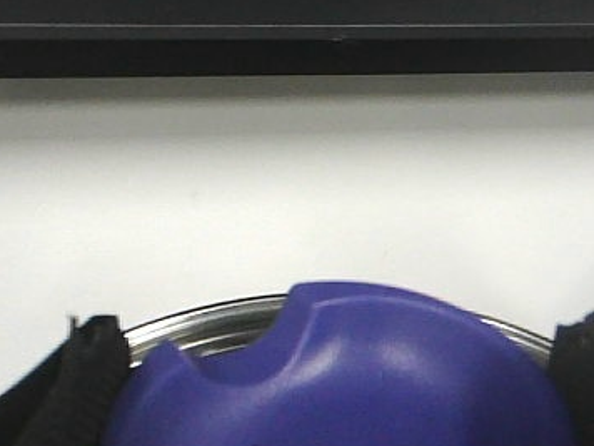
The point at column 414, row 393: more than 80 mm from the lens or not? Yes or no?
yes
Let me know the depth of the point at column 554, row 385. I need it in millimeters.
About 110 mm from the camera.
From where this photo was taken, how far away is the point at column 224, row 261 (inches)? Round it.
Maybe 17 in.
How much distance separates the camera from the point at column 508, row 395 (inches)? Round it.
Somewhere near 5 in.
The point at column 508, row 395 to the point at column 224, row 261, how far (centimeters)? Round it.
It's about 33 cm.
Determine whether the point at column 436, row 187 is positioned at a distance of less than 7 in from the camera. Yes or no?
no
